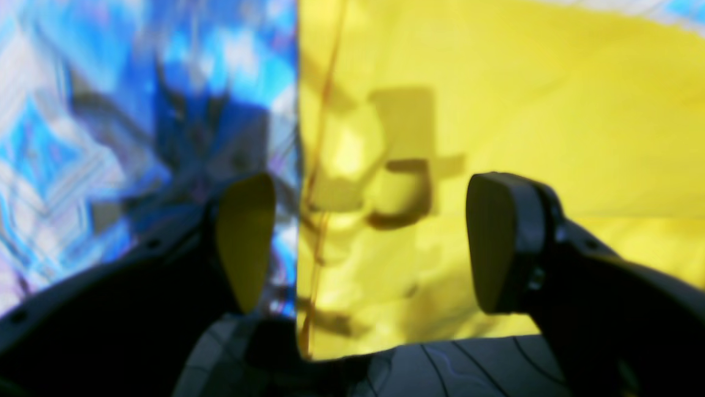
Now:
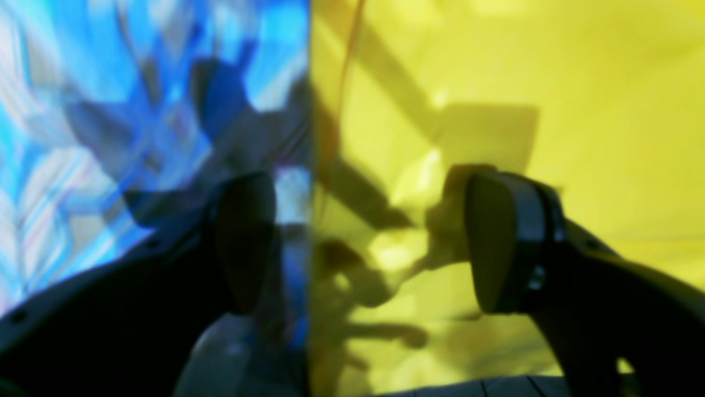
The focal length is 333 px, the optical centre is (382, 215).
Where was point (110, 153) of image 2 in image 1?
[135, 155]
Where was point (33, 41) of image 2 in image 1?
[82, 67]
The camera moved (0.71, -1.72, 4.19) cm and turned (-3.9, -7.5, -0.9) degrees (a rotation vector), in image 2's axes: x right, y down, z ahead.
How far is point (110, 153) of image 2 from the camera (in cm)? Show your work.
In image 1: (135, 155)
Lens distortion: small
With the camera's turn undone = (135, 155) rotated by (3.9, 7.5, 0.9) degrees = (195, 134)
Shift in x = 195 − 110 = 85 px
Pixels from centre = 195 − 382 = -187 px
Depth = (focal length × move right − pixels from centre × move ahead) / shift = (333 × 0.71 − (-187) × 4.19) / 85 = (236.43 − (-783.53)) / 85 = 1019.96 / 85 = 12.0 cm
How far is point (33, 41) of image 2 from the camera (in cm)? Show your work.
In image 1: (82, 67)
Lens distortion: too large to triangulate
Depth by eye ≈ 10.4 cm
